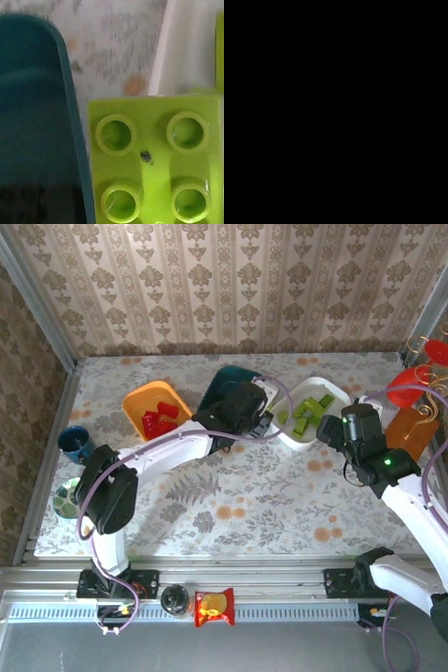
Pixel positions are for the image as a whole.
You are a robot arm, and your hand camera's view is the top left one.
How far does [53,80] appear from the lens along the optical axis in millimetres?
325

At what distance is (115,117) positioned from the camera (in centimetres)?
8.2

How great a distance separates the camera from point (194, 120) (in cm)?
8.0

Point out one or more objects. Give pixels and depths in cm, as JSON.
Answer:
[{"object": "green brick", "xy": [158, 210], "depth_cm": 8.2}]

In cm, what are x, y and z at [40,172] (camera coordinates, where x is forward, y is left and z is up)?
(29.0, 5.5, -4.8)

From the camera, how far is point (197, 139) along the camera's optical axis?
8.0cm

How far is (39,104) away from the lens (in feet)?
1.04

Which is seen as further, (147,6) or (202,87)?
(147,6)

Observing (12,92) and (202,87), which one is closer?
(202,87)

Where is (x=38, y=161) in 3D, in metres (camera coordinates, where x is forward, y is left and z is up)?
(0.294, 0.058, -0.040)

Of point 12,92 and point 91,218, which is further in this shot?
point 12,92

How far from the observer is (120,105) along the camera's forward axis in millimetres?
84

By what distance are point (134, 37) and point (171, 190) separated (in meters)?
0.27

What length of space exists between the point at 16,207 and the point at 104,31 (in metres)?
0.18

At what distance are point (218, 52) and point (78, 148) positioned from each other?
0.436 ft

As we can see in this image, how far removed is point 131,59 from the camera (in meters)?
0.33

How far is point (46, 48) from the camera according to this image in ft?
0.98

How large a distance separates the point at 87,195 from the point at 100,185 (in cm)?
12.6
